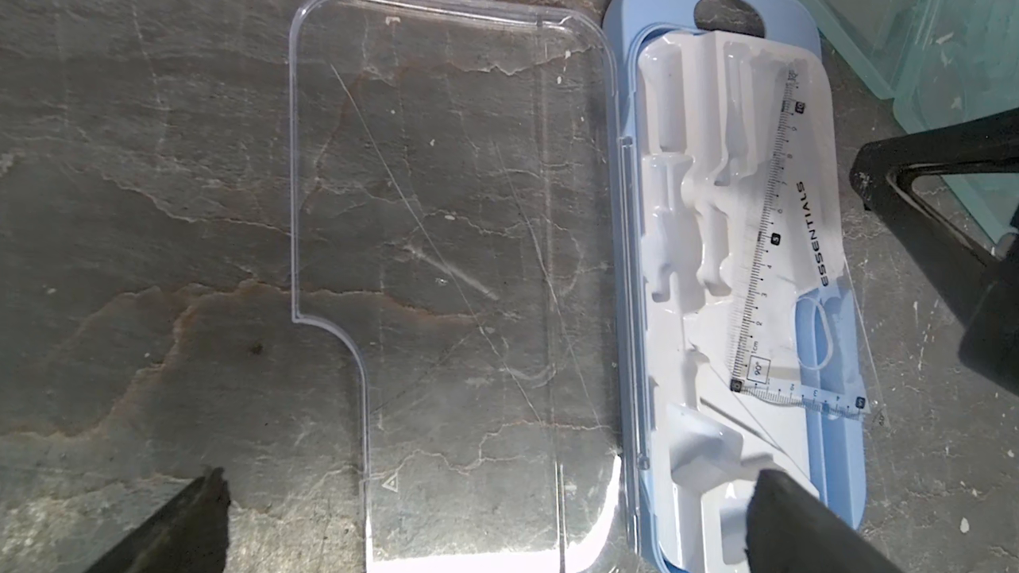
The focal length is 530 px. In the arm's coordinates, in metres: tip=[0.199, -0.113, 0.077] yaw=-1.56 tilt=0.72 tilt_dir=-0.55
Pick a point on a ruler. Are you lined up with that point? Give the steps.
Ruler: pixel (763, 304)
Where the gripper would land, going straight down: (392, 424)
Gap right in the image ≈ 0.131 m
Gap up in the image ≈ 0.030 m
Image right, in the arm's axes = (cos(yaw), sin(yaw)) = (cos(-1.56), sin(-1.56)) = (0.011, -1.000)
Image up, in the arm's axes = (-sin(yaw), cos(yaw)) = (1.000, 0.011)
Move = gap right · image right + gap up · image up = 0.131 · (0.011, -1.000) + 0.030 · (1.000, 0.011) = (0.031, -0.131) m
Target = tip + move = (0.199, -0.113) + (0.031, -0.131) = (0.230, -0.244) m
Distance to move = √(0.031² + (-0.131)²) = 0.135 m
Lined up (within 0.02 m)? 0.135 ≥ 0.02, so no
